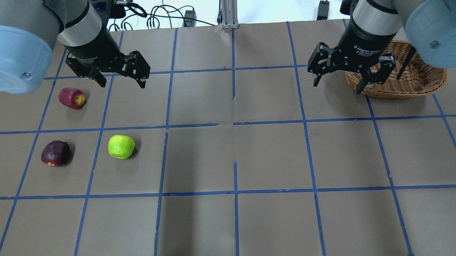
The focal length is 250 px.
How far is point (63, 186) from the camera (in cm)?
82.7
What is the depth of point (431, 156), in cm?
80.0
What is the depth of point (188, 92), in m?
0.948
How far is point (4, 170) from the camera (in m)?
0.864
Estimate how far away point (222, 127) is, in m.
0.881
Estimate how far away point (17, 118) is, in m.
0.947
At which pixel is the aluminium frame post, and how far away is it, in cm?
(229, 8), 97.1 cm
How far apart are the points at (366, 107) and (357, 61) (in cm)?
52.3
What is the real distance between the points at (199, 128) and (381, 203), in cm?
61.8
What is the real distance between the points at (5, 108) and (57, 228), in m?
0.552
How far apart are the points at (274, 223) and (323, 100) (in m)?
0.470
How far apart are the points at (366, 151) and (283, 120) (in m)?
0.287
